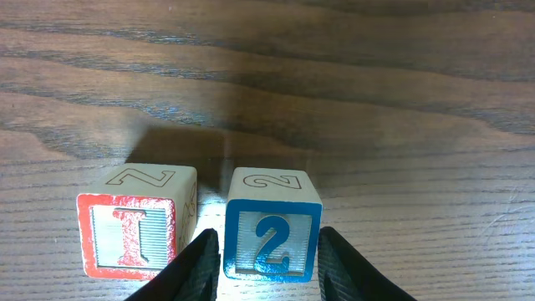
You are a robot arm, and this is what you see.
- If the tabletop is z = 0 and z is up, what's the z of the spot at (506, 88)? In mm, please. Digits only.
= 0
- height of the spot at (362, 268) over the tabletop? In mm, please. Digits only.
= 51
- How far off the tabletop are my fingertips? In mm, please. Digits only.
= 23
